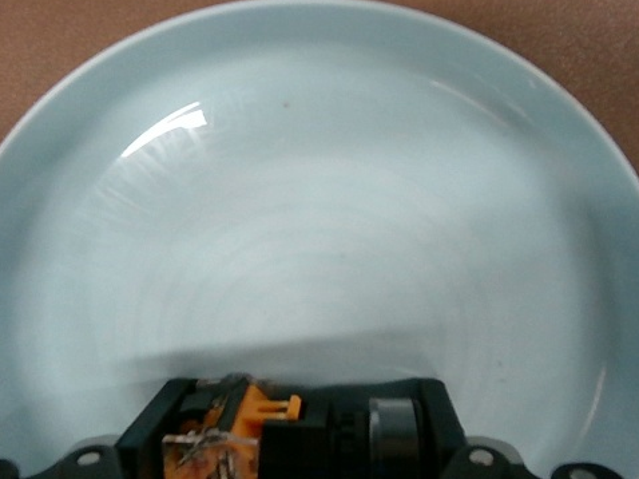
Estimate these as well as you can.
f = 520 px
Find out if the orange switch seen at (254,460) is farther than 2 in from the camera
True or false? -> true
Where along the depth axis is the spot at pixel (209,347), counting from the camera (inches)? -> approximately 6 in
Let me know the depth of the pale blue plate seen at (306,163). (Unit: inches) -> approximately 5 in
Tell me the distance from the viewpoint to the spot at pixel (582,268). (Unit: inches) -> approximately 5 in
